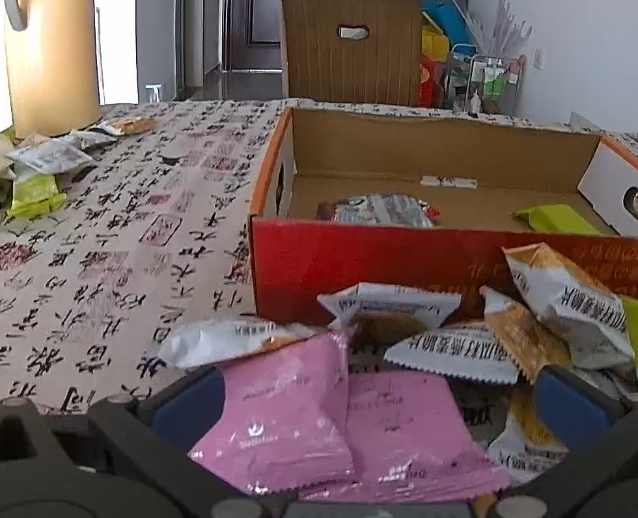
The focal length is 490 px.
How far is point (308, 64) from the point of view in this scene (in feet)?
3.812

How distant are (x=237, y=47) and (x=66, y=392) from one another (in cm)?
469.4

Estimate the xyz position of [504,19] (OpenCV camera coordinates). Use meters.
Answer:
(0.911, -1.227, 2.132)

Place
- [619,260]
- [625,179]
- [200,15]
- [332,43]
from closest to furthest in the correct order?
[619,260], [625,179], [332,43], [200,15]

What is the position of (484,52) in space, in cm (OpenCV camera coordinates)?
(89.5, -115.4, 241.9)

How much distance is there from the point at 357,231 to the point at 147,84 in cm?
293.3

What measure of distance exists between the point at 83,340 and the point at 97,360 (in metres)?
0.022

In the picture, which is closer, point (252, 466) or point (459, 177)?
point (252, 466)

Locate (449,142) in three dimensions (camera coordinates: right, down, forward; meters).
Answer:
(0.123, -0.112, 0.446)

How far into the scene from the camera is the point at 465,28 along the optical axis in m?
2.366

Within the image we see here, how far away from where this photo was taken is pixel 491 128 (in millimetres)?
436

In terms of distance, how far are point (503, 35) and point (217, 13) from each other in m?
2.931

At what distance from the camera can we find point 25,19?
1.597 ft

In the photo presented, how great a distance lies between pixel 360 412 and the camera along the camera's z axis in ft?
0.641

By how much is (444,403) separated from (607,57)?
1.549 meters

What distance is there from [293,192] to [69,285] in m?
0.214

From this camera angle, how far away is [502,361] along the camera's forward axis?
201 mm

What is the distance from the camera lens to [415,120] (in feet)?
1.429

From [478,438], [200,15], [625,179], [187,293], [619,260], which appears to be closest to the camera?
[478,438]

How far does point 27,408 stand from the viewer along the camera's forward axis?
3.25 inches

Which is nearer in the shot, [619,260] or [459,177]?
[619,260]

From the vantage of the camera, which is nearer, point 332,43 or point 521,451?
point 521,451

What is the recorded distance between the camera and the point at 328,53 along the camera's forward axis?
1.164 meters
